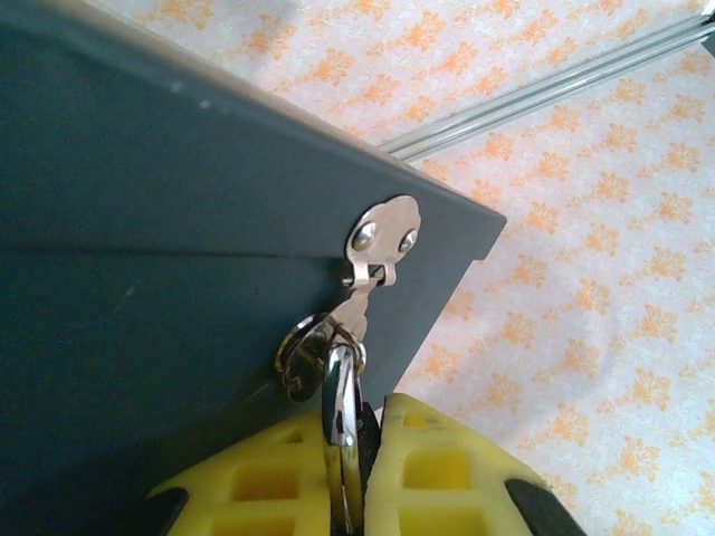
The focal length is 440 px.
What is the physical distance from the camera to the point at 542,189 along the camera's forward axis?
705 millimetres

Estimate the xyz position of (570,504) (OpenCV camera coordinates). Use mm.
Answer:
(282, 304, 563)

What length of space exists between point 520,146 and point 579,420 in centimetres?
43.5

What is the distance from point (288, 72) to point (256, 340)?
50.2 centimetres

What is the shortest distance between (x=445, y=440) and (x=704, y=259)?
0.762 m

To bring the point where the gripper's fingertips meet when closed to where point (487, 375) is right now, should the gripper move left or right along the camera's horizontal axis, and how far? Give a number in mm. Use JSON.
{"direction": "right", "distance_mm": 192}

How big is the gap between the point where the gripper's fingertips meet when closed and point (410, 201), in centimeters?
5.2

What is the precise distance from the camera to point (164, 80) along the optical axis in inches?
1.91

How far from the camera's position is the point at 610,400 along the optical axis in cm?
59.7

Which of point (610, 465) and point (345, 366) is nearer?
point (345, 366)

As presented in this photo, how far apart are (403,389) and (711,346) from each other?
1.411ft

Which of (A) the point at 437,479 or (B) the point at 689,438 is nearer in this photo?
(A) the point at 437,479

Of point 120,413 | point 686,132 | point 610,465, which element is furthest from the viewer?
point 686,132

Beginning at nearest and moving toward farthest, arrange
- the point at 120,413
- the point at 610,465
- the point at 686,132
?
1. the point at 120,413
2. the point at 610,465
3. the point at 686,132

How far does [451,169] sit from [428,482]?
0.706m

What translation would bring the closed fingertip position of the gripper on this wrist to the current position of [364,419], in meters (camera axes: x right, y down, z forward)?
(0.001, -0.007, -0.012)

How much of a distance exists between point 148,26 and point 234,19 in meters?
0.081

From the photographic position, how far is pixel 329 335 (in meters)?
0.095

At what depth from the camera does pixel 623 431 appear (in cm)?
58.3

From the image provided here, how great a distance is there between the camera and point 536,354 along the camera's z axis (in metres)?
0.626

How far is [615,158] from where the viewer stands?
70.9cm

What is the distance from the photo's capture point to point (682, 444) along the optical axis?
1.874 ft

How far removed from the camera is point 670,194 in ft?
2.232

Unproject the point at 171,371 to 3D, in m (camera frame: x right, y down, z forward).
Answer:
(-0.030, 0.017, 0.073)

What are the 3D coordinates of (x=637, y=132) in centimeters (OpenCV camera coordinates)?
(47.2, -22.6, 72.0)

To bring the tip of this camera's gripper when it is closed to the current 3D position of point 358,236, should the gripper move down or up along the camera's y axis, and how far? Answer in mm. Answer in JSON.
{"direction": "up", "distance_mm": 41}

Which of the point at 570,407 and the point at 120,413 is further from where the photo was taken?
the point at 570,407
